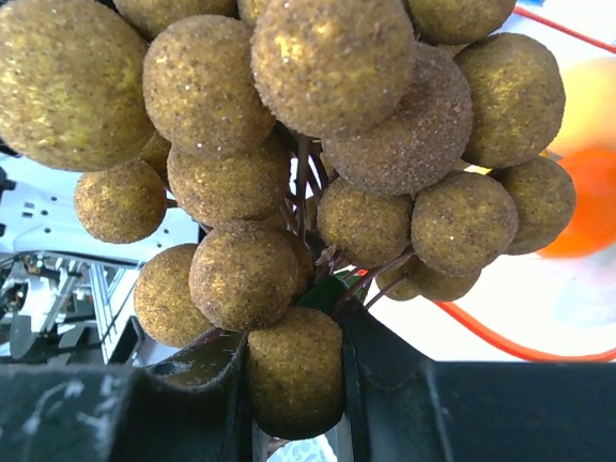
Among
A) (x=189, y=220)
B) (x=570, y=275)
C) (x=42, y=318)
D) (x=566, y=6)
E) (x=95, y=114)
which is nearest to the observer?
(x=95, y=114)

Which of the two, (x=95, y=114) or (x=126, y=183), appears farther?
(x=126, y=183)

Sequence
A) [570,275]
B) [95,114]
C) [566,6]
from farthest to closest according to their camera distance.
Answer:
1. [566,6]
2. [570,275]
3. [95,114]

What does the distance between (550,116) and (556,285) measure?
0.318 metres

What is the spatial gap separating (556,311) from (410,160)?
339 mm

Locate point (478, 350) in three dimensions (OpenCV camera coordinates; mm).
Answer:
(160, 112, 389)

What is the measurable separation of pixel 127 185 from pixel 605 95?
0.337m

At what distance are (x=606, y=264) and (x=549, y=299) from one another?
5.3 centimetres

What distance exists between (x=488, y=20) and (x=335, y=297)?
0.241 ft

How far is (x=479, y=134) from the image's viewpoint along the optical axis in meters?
0.090

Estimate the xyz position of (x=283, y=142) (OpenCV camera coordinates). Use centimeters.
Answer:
(-0.6, -2.1, 9.8)

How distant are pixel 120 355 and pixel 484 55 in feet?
3.044

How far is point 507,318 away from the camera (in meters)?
0.376

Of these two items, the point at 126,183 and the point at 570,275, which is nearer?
the point at 126,183

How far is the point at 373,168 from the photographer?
81mm

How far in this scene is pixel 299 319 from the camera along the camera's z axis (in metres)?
0.096

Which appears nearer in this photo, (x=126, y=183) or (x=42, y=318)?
(x=126, y=183)

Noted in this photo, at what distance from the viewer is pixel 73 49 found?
0.218ft

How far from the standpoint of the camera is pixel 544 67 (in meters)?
0.084

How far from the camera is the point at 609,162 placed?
0.274 meters

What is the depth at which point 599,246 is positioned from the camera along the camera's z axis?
0.286 meters

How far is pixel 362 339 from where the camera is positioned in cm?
8.9

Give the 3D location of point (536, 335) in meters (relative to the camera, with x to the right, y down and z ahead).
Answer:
(0.197, 0.090, 0.355)
